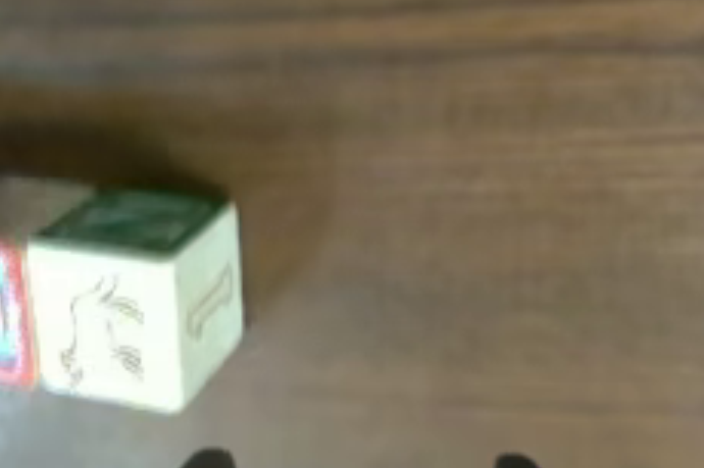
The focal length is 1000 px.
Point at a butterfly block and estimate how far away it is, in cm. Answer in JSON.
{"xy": [136, 261], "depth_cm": 17.3}
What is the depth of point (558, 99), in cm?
17.2
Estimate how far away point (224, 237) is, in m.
0.19
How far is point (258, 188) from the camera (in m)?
0.20
